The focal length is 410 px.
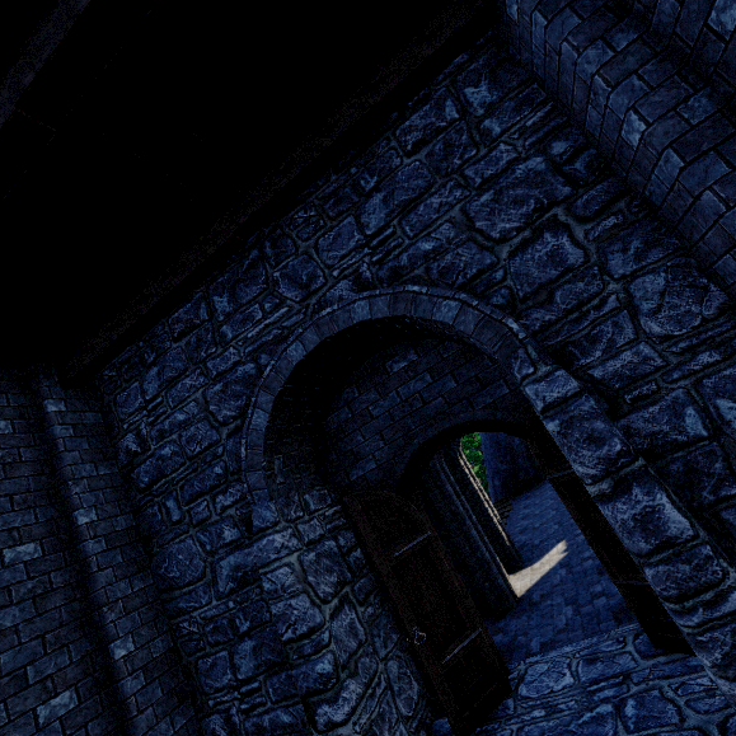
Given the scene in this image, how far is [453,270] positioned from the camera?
390 centimetres

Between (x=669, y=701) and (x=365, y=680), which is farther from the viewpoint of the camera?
(x=365, y=680)

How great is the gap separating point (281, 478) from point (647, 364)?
3.70 m

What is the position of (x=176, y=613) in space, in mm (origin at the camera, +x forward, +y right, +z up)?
(4749, -2310, -2944)

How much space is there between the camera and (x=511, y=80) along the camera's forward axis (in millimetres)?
3881

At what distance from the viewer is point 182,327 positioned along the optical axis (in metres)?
5.16

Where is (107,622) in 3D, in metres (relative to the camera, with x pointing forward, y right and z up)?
(4.26, -2.83, -2.76)

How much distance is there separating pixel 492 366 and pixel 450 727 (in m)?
4.00

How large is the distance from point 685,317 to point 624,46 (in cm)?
195

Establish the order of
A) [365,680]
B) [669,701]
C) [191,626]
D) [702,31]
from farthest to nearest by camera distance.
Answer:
[191,626] → [365,680] → [669,701] → [702,31]

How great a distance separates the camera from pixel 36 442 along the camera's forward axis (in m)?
4.82

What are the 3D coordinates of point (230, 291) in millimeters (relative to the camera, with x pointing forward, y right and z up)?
(4909, -1679, 932)

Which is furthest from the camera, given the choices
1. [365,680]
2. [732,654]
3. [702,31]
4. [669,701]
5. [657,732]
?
[365,680]

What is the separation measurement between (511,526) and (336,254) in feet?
34.6

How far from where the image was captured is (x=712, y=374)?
309 cm

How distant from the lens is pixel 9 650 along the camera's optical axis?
3628 mm

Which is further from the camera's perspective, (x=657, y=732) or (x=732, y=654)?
(x=657, y=732)

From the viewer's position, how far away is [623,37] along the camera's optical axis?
289 centimetres

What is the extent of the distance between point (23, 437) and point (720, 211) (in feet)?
22.7

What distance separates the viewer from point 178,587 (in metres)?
4.77

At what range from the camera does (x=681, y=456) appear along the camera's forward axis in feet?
10.2

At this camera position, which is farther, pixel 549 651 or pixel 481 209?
pixel 549 651

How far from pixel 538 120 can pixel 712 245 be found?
183cm
